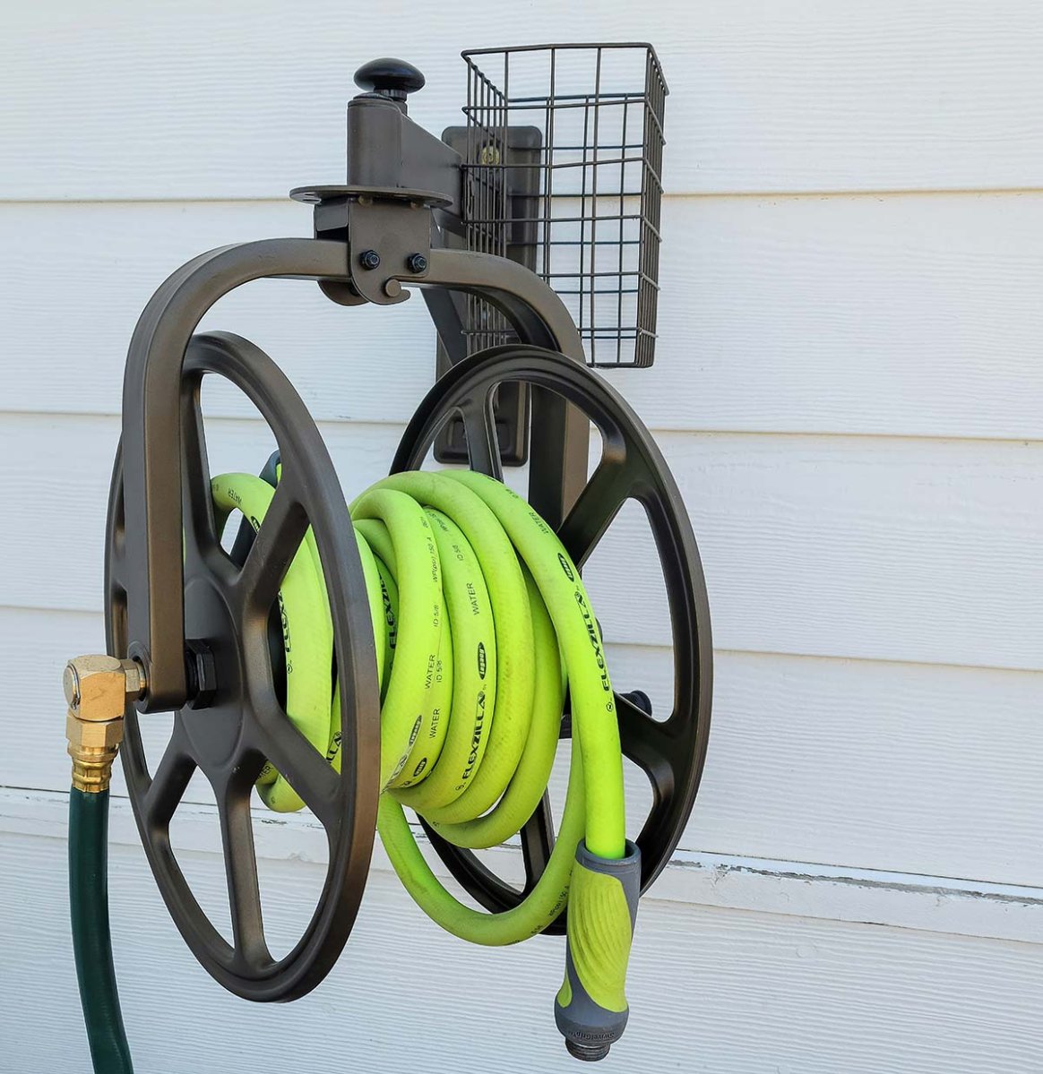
A string stretched from the metal wire basket at (569, 186) to the spot at (875, 562) would measure 377 mm.
A string stretched from the bronze metal reel frame at (234, 602) to the hose nozzle at (598, 951) would measure 288 mm.
A string stretched from the spot at (1025, 371) to the brass elbow connector at (98, 714) would measure 737 mm.
A string stretched from the spot at (515, 652) to the reel side wheel at (250, 692) would measure 166 mm.
The z-distance from the camera to the brass elbow connector at (98, 714) is 1005 mm.
From the lens, the metal wire basket at (569, 186) is about 1386 mm away.
Of the bronze metal reel frame at (234, 602) and the spot at (875, 562), the one in front from the camera's view is the bronze metal reel frame at (234, 602).
Of the spot at (515, 652) and the spot at (1025, 371), nearest the camera position is the spot at (515, 652).
